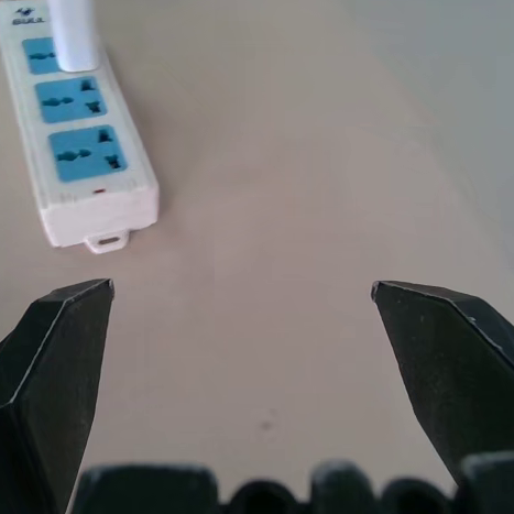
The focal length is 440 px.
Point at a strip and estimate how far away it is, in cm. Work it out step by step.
Location: (77, 141)
Edge pixels: (21, 136), (126, 107)
Size in the image = sqrt((126 - 21)**2 + (136 - 107)**2) = 109 px
True size ~ 5.8 cm
Depth = focal length * true size / size in the image = 440 * 5.8 / 109 = 23.4 cm
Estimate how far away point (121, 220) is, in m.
0.228
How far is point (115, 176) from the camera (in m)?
0.216
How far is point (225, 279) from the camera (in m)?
0.239
